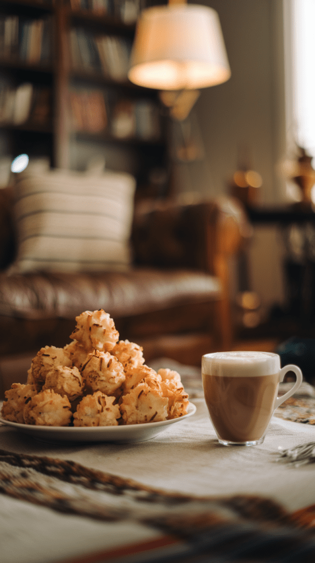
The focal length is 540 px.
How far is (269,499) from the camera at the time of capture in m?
0.42

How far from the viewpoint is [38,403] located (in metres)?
0.57

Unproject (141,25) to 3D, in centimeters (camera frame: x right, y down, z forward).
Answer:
(-8, -130, 273)

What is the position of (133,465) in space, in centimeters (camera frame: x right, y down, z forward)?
(-2, 17, 51)

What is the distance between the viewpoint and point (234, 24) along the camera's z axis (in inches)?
158

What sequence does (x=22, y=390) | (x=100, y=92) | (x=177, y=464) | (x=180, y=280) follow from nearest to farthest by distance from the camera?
(x=177, y=464) → (x=22, y=390) → (x=180, y=280) → (x=100, y=92)

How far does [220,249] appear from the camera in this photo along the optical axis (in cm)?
236

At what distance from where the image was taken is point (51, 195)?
2.26 meters

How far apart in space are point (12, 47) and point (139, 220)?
1.57 metres

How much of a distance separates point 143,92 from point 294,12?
1.18 m

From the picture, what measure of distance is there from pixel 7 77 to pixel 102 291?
2.08 meters

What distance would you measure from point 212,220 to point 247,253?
4.26ft

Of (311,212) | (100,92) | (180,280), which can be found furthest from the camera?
(100,92)

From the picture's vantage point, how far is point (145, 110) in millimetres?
3830

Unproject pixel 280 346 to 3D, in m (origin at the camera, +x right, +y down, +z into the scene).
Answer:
(0.28, 0.15, 1.25)

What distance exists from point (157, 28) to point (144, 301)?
1.45 meters

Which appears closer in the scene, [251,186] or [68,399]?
[68,399]

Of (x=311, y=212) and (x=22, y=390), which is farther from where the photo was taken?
(x=311, y=212)

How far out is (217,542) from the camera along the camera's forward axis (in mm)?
363

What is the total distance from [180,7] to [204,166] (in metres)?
1.17

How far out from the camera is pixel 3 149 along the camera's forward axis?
11.0 feet

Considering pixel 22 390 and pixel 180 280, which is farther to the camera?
pixel 180 280

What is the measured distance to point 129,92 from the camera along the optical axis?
3859 millimetres
